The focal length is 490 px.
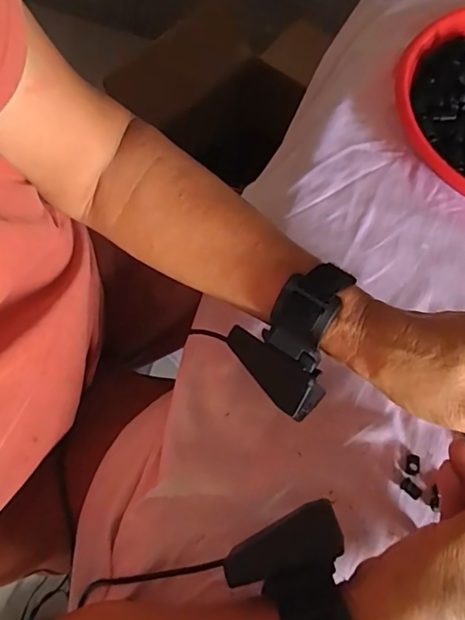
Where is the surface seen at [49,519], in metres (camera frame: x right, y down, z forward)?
(-0.137, 0.157, 0.368)

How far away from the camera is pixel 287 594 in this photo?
0.893ft

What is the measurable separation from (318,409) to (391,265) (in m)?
0.136

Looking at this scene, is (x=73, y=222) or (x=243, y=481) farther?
(x=73, y=222)

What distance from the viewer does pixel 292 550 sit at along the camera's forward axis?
28.8cm

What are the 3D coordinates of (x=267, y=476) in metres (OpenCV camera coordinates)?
(0.024, 0.114, 0.337)

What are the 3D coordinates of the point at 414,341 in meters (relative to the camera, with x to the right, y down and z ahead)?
(0.100, 0.018, 0.271)

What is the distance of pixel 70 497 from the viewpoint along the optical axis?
14.51 inches

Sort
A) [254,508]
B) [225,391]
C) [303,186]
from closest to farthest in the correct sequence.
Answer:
[254,508] < [225,391] < [303,186]

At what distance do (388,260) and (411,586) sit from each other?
242mm

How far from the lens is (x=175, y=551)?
32.2 cm

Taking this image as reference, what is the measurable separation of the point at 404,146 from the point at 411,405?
27.1 centimetres

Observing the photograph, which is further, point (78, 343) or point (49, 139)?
point (78, 343)

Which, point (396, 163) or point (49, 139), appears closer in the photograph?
point (49, 139)

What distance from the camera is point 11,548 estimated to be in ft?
1.203

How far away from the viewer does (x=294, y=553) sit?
11.29 inches

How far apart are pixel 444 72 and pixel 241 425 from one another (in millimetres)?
359

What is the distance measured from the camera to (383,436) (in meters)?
0.353

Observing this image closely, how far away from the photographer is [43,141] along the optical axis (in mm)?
285

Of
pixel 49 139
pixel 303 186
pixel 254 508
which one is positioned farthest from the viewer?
pixel 303 186

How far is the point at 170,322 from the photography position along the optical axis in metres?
0.487

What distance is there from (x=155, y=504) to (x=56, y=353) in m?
0.121

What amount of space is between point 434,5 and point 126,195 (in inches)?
15.58
